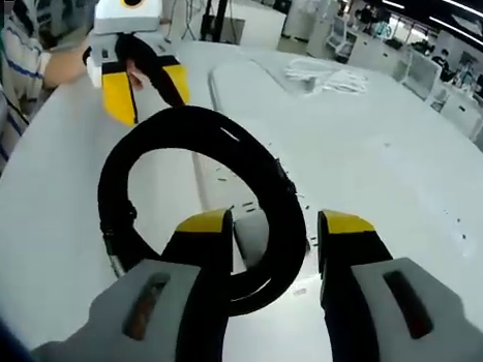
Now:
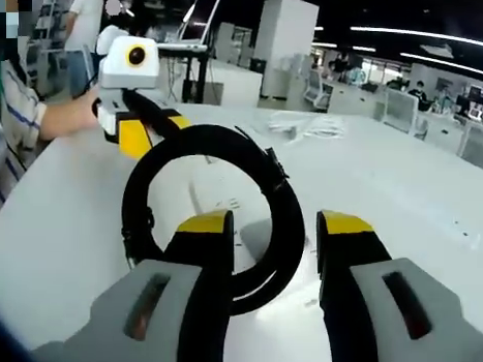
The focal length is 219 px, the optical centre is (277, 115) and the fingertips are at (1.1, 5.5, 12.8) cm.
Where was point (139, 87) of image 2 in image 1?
[137, 30]
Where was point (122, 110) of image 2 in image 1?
[111, 60]
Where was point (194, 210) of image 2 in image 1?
[197, 183]
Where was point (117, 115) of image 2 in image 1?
[103, 67]
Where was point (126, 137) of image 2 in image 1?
[109, 95]
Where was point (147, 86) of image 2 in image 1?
[147, 29]
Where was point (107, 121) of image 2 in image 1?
[93, 74]
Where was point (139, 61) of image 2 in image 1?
[136, 2]
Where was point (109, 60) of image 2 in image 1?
[102, 3]
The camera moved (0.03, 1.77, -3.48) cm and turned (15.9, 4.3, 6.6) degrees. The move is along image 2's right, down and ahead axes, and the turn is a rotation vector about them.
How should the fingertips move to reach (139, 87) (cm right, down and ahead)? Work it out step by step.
In image 1: (137, 30)
Lens distortion: too large to triangulate
Depth: about 23.2 cm
Right of the camera: about -17.2 cm
Down from the camera: about -3.5 cm
Offset = (right, down, depth) - fingertips = (-17.2, -3.5, 23.2) - (1.1, 5.5, 12.8) = (-18.3, -9.0, 10.4) cm
If I closed now, would that point be between the fingertips? no
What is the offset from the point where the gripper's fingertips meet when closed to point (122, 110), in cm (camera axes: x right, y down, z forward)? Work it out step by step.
In image 1: (111, 60)
Lens distortion: too large to triangulate
Depth: about 19.1 cm
Right of the camera: about -16.5 cm
Down from the camera: about -0.6 cm
Offset = (right, down, depth) - fingertips = (-16.5, -0.6, 19.1) - (1.1, 5.5, 12.8) = (-17.6, -6.1, 6.3) cm
If I closed now, would that point be between the fingertips? no
